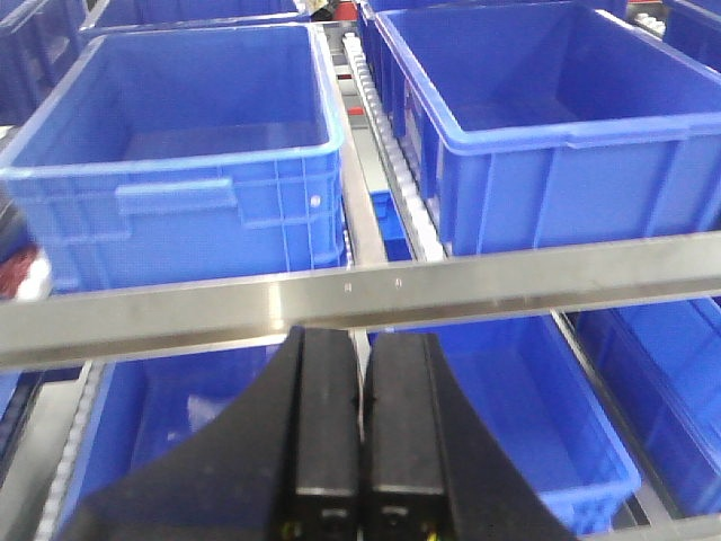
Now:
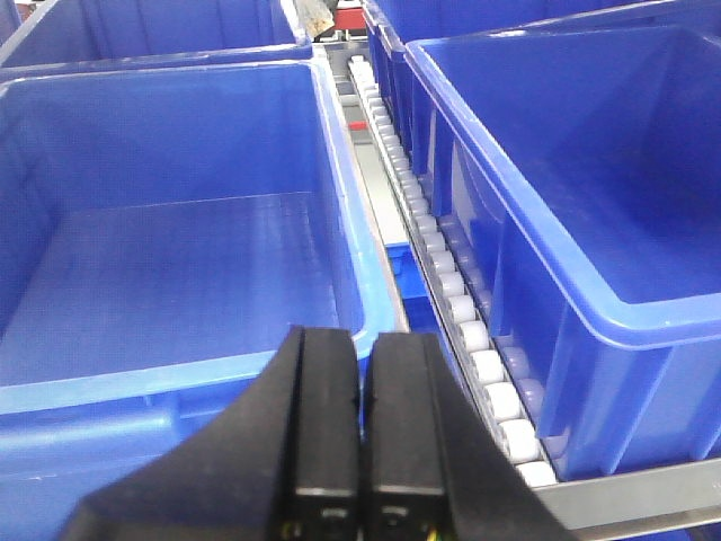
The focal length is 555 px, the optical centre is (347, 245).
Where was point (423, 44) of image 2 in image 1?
[388, 13]
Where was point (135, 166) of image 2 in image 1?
[184, 99]
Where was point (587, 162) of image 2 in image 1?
[514, 105]
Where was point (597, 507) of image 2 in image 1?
[474, 282]
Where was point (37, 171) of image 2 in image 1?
[118, 100]
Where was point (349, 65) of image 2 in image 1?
[343, 40]
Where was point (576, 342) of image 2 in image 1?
[450, 167]
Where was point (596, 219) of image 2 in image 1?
hidden
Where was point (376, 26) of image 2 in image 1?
[359, 3]
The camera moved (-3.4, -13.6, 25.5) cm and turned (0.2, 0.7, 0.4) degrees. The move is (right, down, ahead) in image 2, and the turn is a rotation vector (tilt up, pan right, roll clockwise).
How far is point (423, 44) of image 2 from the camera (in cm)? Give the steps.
In image 1: (388, 13)
Lens distortion: small
With the camera's turn undone = (388, 13) rotated by (-0.2, -0.7, -0.4) degrees = (380, 15)
Parallax in x = 380 - 423 = -43 px
Pixels from centre = 380 - 347 = 33 px
Depth = (focal length · move right - pixels from centre · move ahead) / parallax = (555 · (-3.4) - 33 · 25.5) / (-43) = (-1887 - 841.5) / (-43) = -2728.5 / (-43) = 63.5 cm
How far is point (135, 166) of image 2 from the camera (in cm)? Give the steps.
In image 1: (184, 99)
Lens distortion: small
With the camera's turn undone = (184, 99) rotated by (-0.2, -0.7, -0.4) degrees = (176, 102)
Parallax in y = 102 - 166 = -64 px
Pixels from centre = 102 - 245 = -143 px
Depth = (focal length · move down - pixels from centre · move ahead) / parallax = (555 · (-13.6) - (-143) · 25.5) / (-64) = (-7548 - (-3646.5)) / (-64) = -3901.5 / (-64) = 61.0 cm
